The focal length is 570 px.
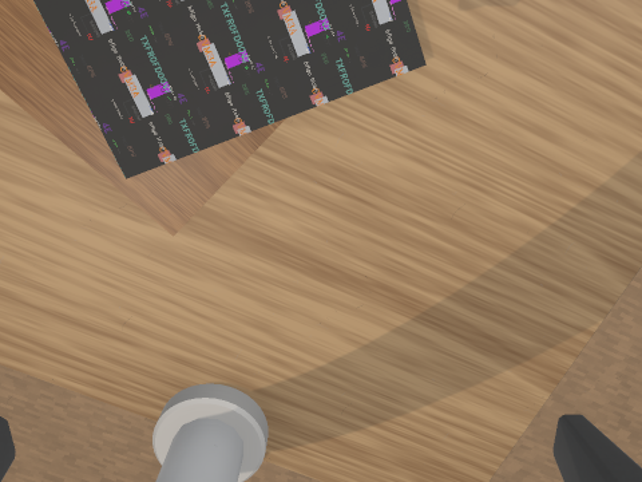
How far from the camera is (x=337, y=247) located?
1.362 feet

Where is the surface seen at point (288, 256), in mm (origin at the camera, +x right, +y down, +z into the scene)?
(-24, 11, 419)

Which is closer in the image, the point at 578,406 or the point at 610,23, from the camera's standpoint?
the point at 610,23

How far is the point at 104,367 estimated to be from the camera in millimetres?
457

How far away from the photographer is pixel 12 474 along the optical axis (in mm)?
1277

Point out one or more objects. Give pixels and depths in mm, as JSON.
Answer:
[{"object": "book", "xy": [221, 64], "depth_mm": 359}]

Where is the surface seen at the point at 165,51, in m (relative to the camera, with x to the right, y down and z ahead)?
(-0.097, -0.118, 0.358)

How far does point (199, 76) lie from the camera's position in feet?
1.19

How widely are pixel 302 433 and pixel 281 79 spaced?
0.936 ft

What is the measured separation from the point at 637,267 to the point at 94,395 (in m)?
0.43

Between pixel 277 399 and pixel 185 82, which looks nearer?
pixel 185 82

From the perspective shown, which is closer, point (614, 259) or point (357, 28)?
point (357, 28)

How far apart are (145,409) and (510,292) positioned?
306 mm

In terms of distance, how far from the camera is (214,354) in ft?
1.48

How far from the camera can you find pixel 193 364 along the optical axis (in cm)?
45.4

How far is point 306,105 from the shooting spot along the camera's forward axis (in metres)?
0.37

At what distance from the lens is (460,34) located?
14.22 inches

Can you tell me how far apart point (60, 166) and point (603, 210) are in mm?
383
